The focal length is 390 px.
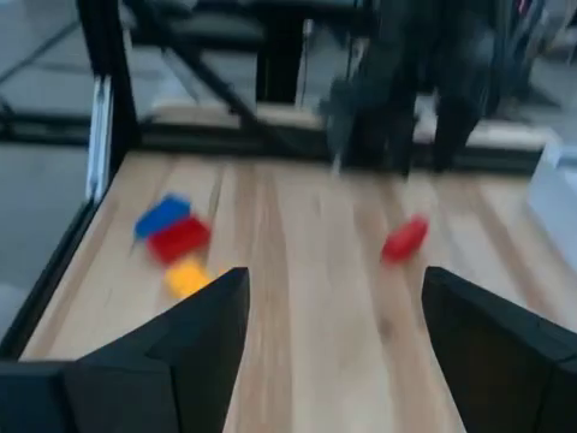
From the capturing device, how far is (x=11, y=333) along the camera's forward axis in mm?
344

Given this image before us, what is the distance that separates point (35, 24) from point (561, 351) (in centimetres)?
418.7

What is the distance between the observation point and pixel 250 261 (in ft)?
1.43

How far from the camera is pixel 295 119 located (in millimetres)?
685

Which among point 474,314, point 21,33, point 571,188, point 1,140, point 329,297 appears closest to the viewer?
point 474,314

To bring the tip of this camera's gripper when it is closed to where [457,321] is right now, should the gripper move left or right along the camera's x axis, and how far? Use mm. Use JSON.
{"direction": "right", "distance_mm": 23}

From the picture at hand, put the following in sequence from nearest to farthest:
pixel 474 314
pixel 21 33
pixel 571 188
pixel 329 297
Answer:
pixel 474 314 < pixel 329 297 < pixel 571 188 < pixel 21 33

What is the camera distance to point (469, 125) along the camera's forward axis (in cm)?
35.7

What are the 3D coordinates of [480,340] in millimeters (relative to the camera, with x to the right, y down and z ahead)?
(38, 25, 75)

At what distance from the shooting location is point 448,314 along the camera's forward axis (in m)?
0.09

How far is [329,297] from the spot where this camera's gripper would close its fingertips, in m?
0.31

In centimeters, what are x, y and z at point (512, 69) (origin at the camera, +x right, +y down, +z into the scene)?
(17.5, -11.5, 29.5)

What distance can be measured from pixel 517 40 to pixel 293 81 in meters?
0.72

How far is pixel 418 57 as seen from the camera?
0.36 m

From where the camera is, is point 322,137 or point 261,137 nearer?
point 261,137

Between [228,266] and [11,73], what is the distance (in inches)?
114.36

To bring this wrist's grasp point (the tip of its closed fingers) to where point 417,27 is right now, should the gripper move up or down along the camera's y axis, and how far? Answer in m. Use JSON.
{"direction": "up", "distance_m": 0.191}

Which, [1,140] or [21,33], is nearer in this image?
[1,140]

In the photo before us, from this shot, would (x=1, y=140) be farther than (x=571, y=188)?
Yes

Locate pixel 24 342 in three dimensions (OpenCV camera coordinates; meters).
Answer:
(-0.229, 0.109, 0.340)

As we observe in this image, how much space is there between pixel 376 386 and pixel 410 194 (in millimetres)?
305

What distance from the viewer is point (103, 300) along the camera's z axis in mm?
381

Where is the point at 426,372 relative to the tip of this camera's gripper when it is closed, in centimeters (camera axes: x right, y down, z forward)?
(11.3, 12.4, 24.3)

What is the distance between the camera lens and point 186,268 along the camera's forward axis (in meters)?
0.39

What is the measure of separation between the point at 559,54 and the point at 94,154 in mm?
5149

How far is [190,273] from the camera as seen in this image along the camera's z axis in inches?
15.23

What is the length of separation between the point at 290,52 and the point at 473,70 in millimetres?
662
